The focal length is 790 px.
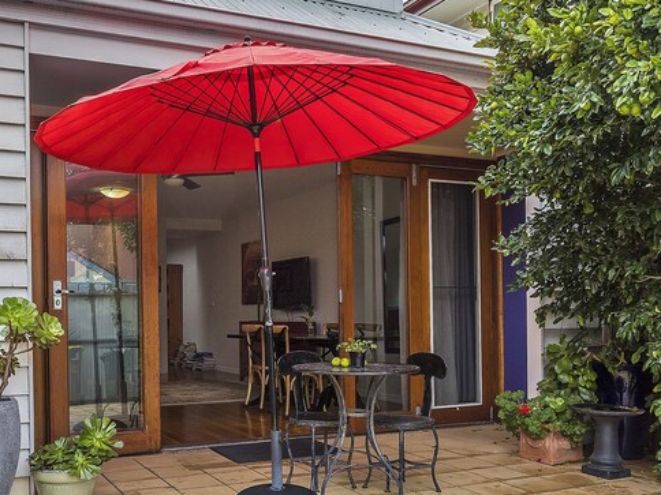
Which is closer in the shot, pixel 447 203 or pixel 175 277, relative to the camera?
pixel 447 203

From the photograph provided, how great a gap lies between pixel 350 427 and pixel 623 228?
1836 millimetres

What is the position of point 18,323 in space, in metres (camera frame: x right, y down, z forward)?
(-1.39, 0.34, 3.49)

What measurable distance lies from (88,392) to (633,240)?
3.32 meters

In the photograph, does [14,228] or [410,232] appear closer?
[14,228]

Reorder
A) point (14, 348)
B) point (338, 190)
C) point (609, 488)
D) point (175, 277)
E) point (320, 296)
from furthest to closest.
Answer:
point (175, 277) → point (320, 296) → point (338, 190) → point (609, 488) → point (14, 348)

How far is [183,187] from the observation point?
991 centimetres

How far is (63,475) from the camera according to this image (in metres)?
3.59

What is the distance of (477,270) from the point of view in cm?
638

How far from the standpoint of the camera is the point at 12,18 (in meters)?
3.78

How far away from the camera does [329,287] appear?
8.29 m

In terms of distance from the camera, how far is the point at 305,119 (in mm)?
4053

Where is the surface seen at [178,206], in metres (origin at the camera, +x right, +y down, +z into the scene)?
(-2.12, -0.58, 10.88)

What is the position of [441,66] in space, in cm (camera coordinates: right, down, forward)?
(70, -115, 497)

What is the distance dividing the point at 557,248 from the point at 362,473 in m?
1.69

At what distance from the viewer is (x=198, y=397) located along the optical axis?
836cm

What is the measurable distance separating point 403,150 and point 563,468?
8.25 feet

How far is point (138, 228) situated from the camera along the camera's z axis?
5052 millimetres

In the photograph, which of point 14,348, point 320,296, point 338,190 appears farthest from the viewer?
point 320,296

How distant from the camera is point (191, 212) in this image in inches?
437

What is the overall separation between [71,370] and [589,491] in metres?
3.06

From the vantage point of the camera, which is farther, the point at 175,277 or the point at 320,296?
the point at 175,277

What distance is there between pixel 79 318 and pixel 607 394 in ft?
11.0
